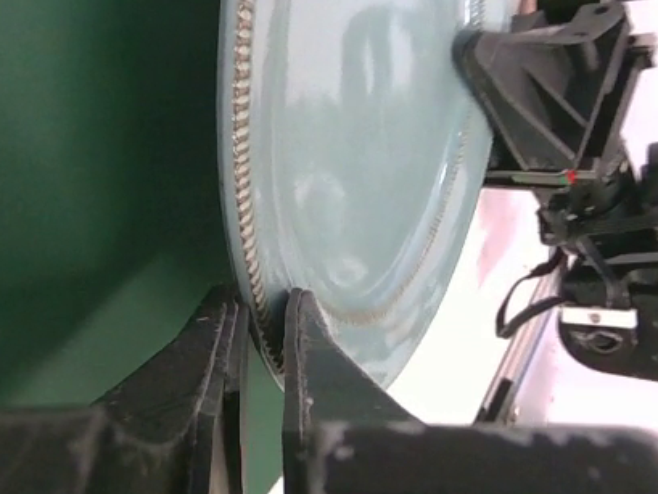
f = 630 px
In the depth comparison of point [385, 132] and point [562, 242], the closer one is point [385, 132].
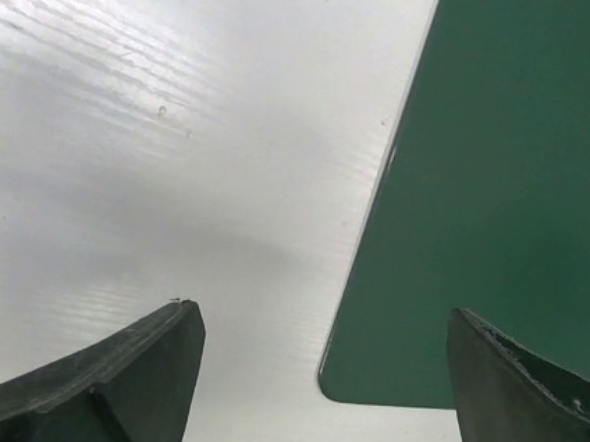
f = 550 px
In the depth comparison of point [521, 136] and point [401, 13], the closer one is point [401, 13].
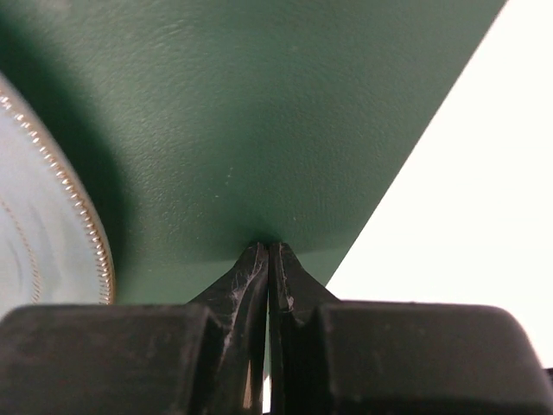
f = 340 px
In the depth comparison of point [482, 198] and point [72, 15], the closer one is point [72, 15].
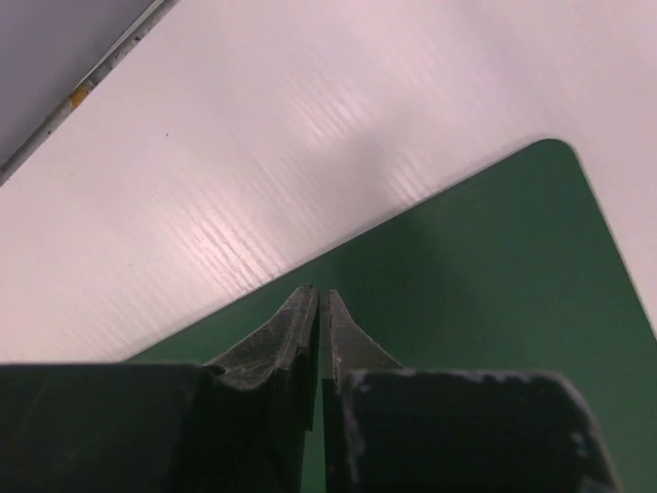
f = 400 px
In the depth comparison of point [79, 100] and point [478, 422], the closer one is point [478, 422].
